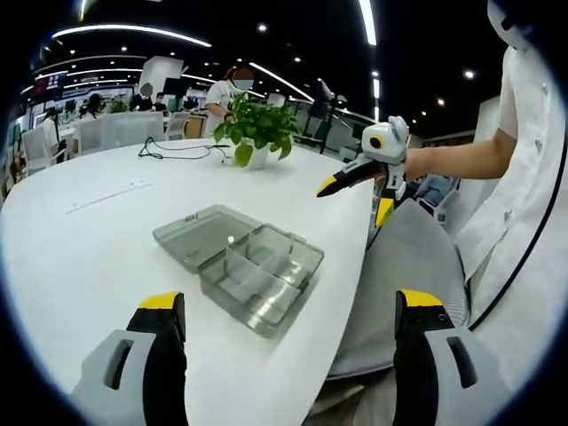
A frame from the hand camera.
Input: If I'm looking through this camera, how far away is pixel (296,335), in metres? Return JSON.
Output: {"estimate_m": 0.199}
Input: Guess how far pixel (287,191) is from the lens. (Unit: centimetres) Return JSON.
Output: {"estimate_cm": 63.5}
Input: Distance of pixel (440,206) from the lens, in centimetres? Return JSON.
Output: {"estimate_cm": 166.7}
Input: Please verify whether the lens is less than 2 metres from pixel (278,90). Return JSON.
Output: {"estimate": false}
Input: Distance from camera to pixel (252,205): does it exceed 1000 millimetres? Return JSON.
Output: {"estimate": false}
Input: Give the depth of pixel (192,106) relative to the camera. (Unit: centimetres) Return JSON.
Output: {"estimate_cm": 411.9}
